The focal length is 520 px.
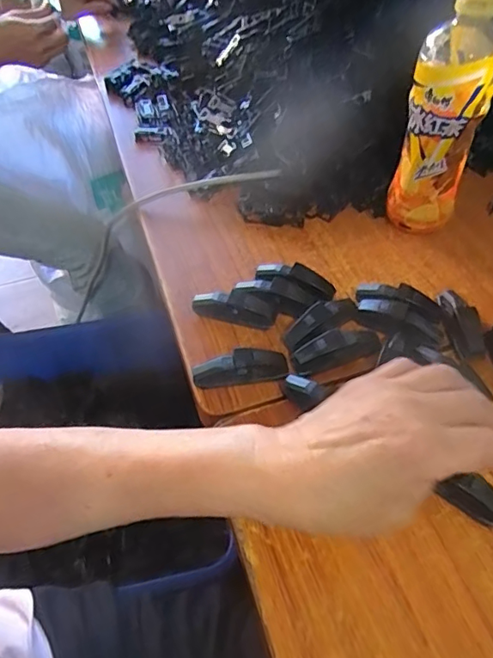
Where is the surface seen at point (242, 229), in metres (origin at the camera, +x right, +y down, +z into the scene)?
(-0.004, -0.102, 0.527)

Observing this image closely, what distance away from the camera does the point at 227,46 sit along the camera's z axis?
0.65 meters

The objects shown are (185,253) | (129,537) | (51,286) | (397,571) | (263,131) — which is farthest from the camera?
(51,286)

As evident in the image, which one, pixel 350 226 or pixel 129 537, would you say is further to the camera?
pixel 129 537

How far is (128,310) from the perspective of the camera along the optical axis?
883mm

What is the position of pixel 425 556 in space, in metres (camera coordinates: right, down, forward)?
(0.112, 0.142, 0.332)

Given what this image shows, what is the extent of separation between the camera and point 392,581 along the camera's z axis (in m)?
0.32

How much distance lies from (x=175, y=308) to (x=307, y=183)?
20.5 centimetres

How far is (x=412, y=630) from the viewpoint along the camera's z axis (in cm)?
30.6

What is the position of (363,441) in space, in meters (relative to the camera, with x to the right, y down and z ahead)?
(0.060, 0.058, 0.269)

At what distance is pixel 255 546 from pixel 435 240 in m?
0.34

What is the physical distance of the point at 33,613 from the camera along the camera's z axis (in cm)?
39.5

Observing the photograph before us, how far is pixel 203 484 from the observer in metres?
0.29

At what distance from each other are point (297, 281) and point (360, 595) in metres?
0.25

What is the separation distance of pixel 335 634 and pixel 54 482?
0.18 m

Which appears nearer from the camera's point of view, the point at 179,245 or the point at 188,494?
the point at 188,494

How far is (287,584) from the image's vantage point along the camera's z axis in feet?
1.06

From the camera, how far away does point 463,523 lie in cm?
34.5

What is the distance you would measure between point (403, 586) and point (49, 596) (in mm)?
269

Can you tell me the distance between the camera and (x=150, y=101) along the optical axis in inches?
27.47

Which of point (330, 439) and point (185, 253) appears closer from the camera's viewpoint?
point (330, 439)

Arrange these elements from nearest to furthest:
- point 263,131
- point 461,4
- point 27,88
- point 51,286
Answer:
point 461,4 → point 263,131 → point 27,88 → point 51,286
